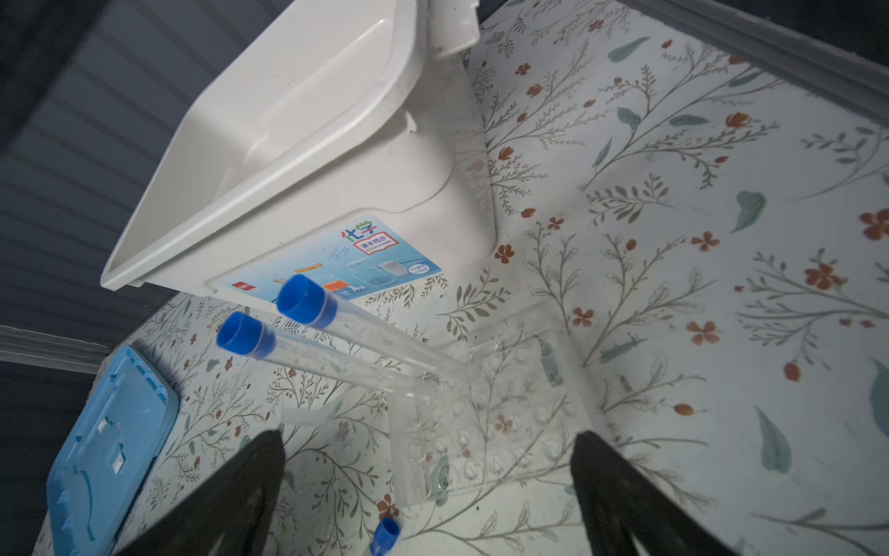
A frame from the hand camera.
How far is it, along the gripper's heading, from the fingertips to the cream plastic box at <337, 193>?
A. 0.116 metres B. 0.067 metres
A.
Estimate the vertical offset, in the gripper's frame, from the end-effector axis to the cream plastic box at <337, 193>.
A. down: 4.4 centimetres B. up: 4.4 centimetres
B.
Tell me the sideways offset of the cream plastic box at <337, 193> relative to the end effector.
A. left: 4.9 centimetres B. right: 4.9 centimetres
A.
